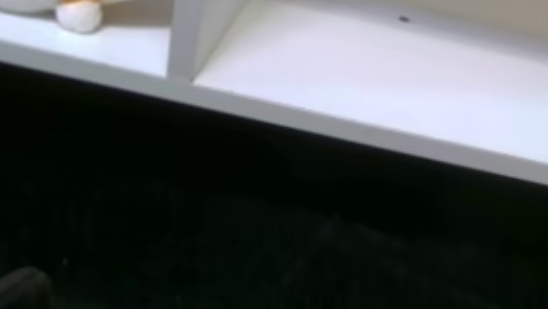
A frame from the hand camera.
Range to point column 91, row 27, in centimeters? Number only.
34.0

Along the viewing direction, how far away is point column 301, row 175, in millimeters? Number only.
418

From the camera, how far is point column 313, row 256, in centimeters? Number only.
35.7

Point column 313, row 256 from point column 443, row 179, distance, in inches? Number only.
5.2

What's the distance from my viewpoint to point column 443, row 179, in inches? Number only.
17.3

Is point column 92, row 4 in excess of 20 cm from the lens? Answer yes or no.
yes

